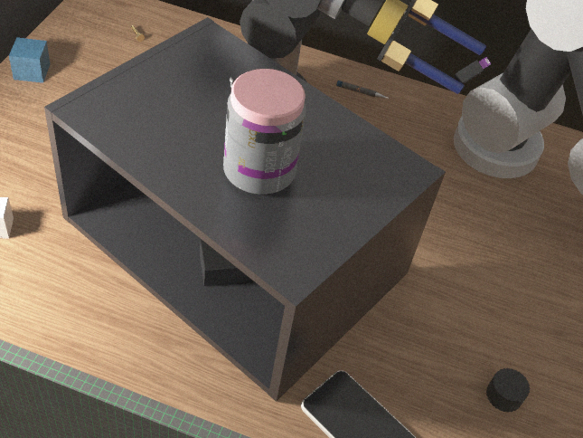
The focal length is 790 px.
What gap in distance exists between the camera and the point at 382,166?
94.7 centimetres

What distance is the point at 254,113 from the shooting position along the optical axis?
80.5 centimetres

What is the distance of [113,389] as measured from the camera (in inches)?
29.10

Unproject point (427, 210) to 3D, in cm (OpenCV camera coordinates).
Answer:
(17.0, -1.1, 98.9)

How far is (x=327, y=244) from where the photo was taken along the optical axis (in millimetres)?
858

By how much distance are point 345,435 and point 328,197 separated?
28.2 centimetres

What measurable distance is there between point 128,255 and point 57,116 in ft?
0.71

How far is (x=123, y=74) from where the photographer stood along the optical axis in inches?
39.44

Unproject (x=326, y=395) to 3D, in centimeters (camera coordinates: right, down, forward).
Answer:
(4.3, 21.5, 96.1)

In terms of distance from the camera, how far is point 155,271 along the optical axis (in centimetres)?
104.5

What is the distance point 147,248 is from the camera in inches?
42.09

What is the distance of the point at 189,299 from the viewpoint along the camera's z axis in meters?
1.02

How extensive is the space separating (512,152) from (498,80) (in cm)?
12.1

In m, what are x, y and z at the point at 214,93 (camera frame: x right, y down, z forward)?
(-0.097, -0.159, 0.998)

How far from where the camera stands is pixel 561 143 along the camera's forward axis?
1324 mm
